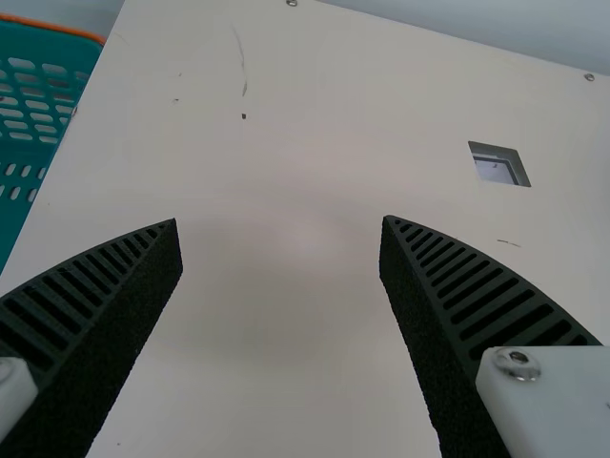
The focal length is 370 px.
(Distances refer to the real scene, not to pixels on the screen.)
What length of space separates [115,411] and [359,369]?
0.147 metres

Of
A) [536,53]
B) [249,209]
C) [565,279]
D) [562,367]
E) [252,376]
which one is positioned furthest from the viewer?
[536,53]

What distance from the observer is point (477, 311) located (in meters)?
0.087

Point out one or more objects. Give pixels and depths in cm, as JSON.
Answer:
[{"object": "basket", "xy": [36, 115], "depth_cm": 45.9}]

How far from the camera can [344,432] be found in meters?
0.225

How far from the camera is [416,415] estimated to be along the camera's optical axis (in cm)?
24.1

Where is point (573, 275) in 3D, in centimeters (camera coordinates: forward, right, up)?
(34.0, 24.8, -4.8)

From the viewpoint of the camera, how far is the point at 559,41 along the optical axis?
55.1 centimetres

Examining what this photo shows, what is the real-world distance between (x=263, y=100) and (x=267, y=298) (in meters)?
0.191

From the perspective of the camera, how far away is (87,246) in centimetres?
23.9

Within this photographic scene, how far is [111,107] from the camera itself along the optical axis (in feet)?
0.982

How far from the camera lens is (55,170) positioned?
10.21 inches

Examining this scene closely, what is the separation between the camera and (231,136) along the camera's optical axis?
31.7cm

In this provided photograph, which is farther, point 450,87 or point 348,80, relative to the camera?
point 450,87

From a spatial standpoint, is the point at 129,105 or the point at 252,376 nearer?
the point at 252,376

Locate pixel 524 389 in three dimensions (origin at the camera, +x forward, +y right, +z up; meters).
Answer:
(0.063, 0.037, -0.028)

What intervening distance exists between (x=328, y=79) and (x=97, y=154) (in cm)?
23.3

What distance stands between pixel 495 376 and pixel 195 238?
227 millimetres
